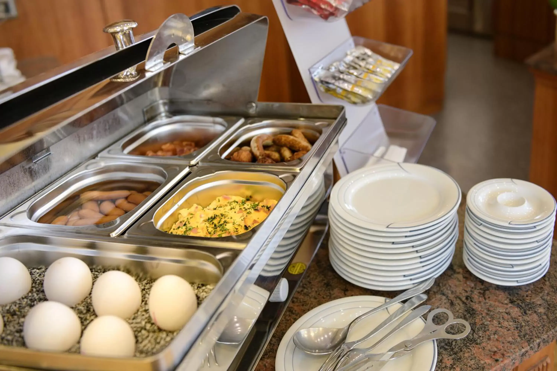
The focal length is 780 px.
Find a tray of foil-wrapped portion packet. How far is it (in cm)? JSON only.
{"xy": [357, 71], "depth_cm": 116.3}
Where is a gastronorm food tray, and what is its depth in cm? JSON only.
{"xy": [206, 194], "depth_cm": 92.0}
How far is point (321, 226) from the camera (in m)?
1.046
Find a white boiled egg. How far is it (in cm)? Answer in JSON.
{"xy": [51, 327], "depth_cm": 70.8}
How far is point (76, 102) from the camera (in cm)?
72.9
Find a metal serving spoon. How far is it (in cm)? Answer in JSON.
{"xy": [339, 335], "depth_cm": 82.9}
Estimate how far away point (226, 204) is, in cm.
91.1
